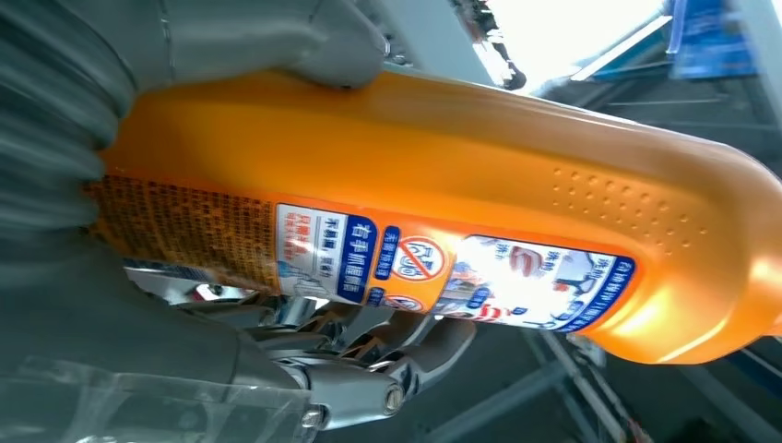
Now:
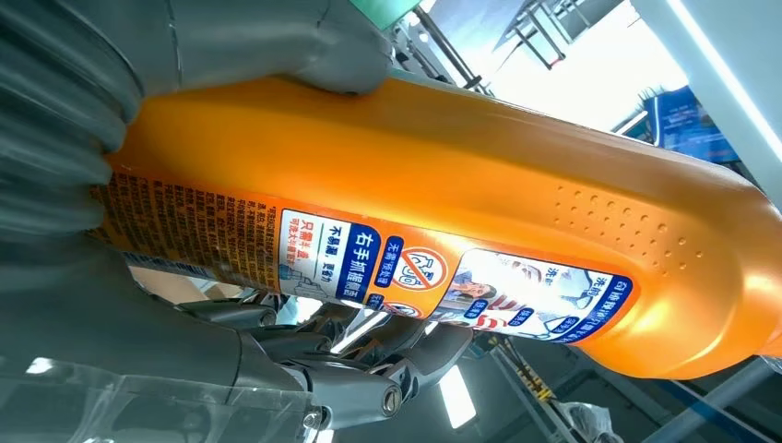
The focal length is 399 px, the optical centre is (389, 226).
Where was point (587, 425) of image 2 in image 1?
hidden
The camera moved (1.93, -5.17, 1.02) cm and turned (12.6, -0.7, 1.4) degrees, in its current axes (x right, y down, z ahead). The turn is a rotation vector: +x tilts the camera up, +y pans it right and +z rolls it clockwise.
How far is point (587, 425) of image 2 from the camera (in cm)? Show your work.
Same point in image 1: hidden, so can't triangulate
Depth ≈ 101.3 cm
